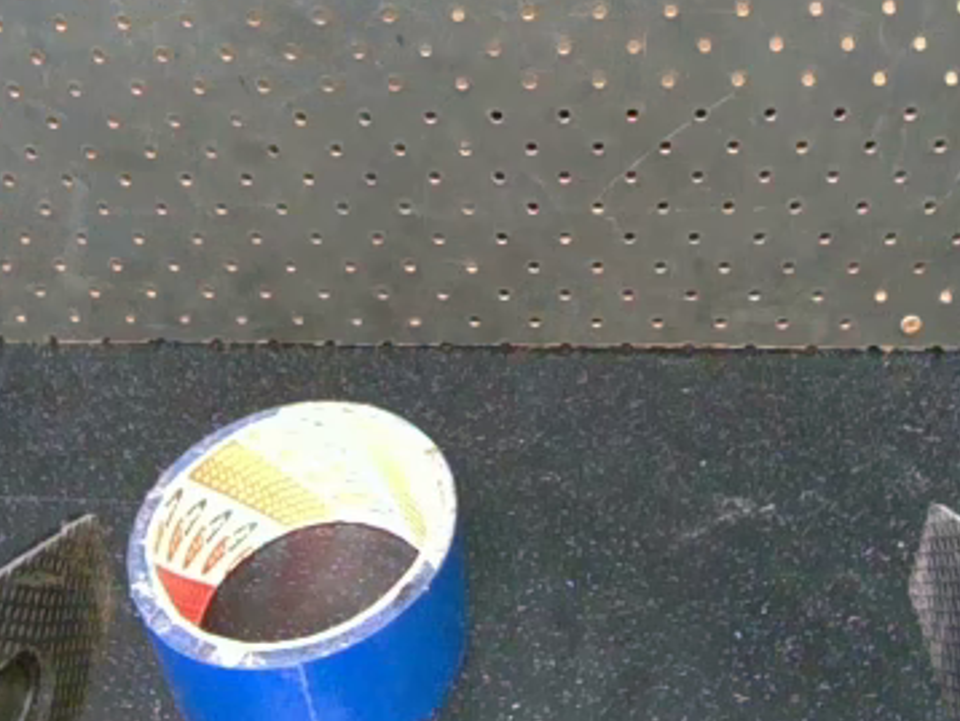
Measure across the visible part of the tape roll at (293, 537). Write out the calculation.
Real span: about 8.6 cm
Opposite edges: (130, 565), (459, 565)
Span in the image = 459 - 130 = 329 px
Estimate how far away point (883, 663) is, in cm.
24.8
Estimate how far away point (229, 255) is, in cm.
37.2
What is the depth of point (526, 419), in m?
0.342
